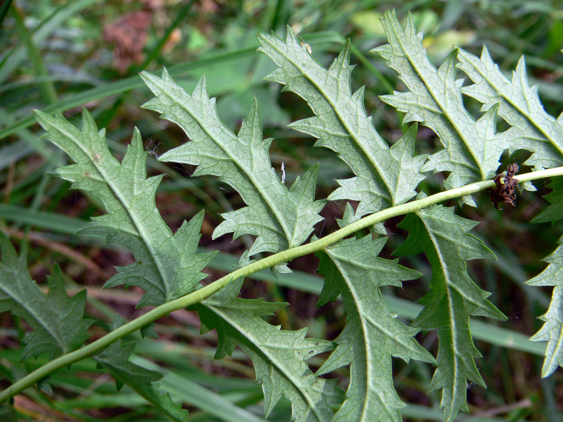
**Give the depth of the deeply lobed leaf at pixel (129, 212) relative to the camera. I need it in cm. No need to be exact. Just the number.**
4

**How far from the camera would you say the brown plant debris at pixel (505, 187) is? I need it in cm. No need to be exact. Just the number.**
5

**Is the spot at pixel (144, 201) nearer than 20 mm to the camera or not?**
no

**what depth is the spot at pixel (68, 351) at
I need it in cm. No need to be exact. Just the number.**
5

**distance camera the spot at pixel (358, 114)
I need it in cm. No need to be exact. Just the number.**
5

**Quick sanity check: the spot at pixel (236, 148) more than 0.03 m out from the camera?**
yes

